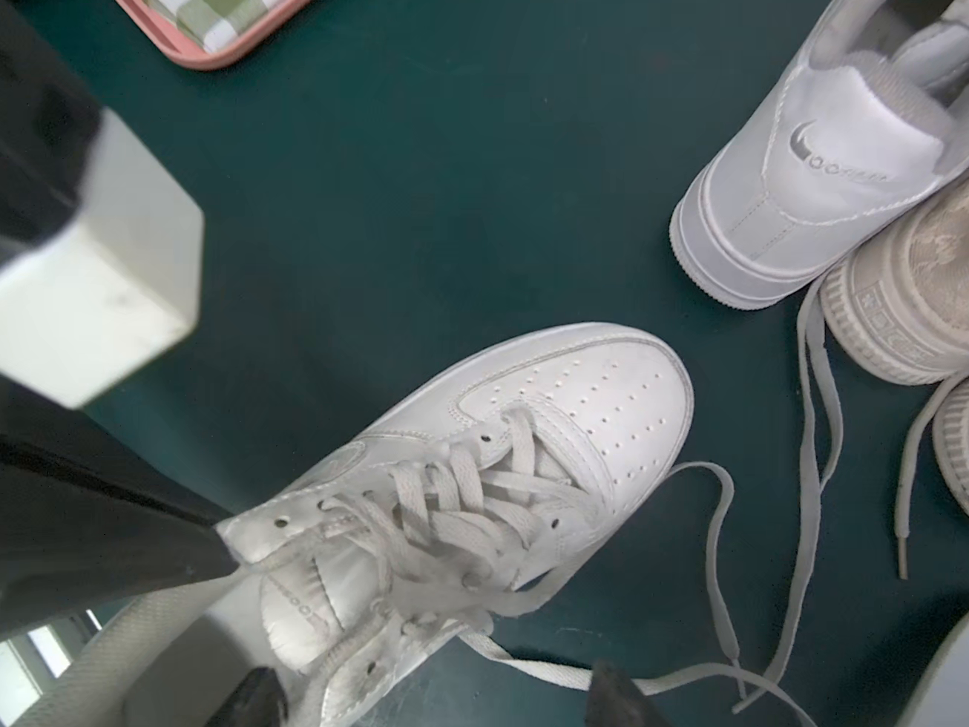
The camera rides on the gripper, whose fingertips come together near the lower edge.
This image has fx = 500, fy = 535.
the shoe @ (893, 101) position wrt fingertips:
Right: 16 centimetres, then up: 10 centimetres, then forward: 13 centimetres.
